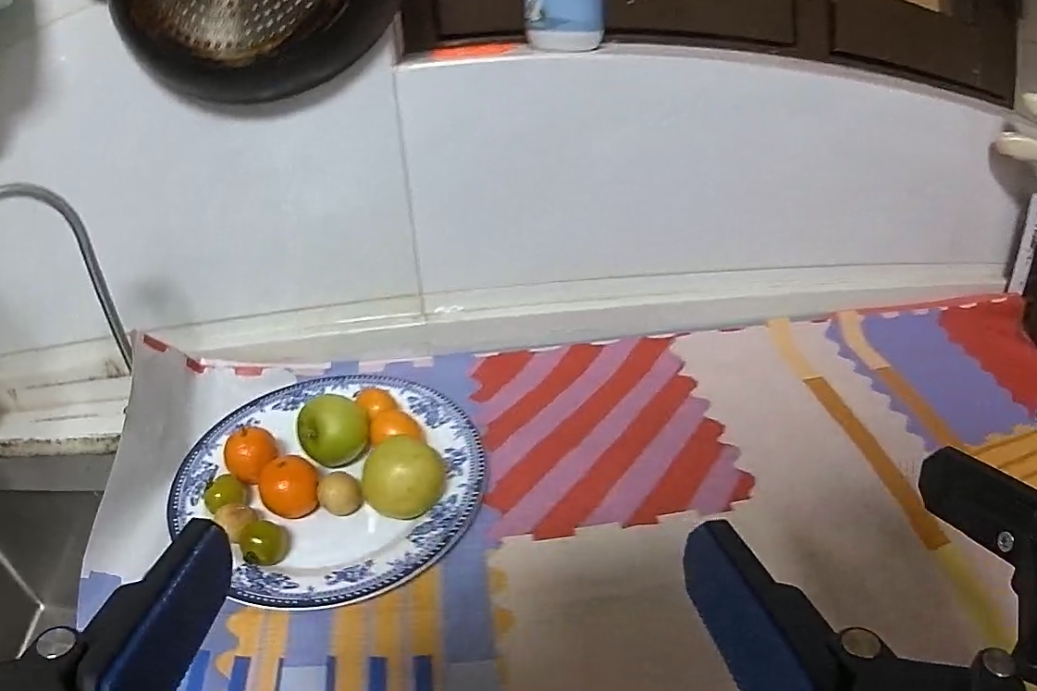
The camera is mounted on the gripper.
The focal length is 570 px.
Grasp planning: width of the green apple located at (405, 473)? I need it in inches. Format: JSON Answer: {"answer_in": 1.8}
How far back from the lens is the green apple located at (405, 473)? I need it in inches. Format: JSON Answer: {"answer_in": 12.3}
Let me check the distance from the green apple located at (405, 473) to the blue-and-white plate located at (343, 561). I need it in inches. Format: JSON Answer: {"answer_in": 2.5}
